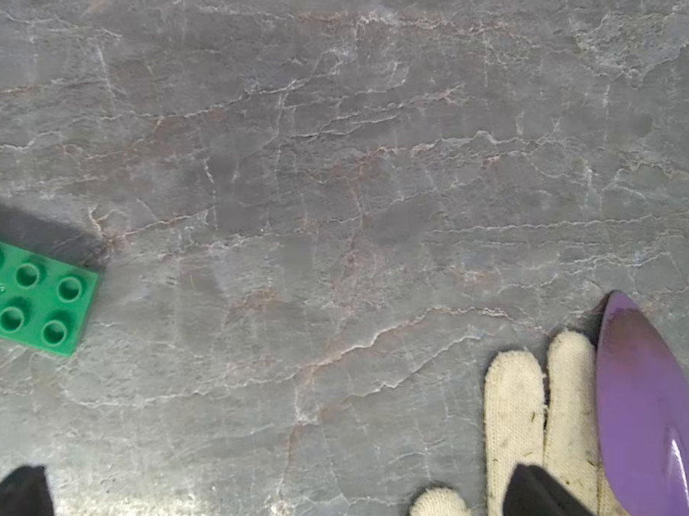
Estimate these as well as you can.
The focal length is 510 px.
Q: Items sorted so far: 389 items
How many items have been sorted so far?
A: 389 items
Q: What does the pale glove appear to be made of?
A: Knitted fabric
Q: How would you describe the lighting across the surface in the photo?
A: The lighting is uneven, with a bright glare towards the lower left.
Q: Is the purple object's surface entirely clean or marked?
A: It is marked, with a dull brownish smudge near its pointed tip.
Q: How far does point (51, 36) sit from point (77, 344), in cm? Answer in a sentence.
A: The 3D distance between point (77, 344) and point (51, 36) comes to 12.4 cm.
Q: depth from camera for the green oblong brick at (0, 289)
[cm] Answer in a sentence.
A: The estimated depth of the green oblong brick at (0, 289) from the camera is 17.6 cm.
